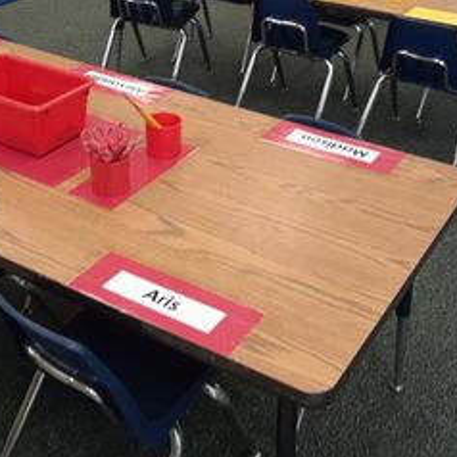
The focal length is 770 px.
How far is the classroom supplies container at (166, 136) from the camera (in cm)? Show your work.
Edges: (163, 111), (163, 160)
Physical span: about 11.7 cm
Apparent span = 160 - 111 = 49 px
Distance = focal length * physical span / apparent span = 770 * 11.7 / 49 = 183.9 cm
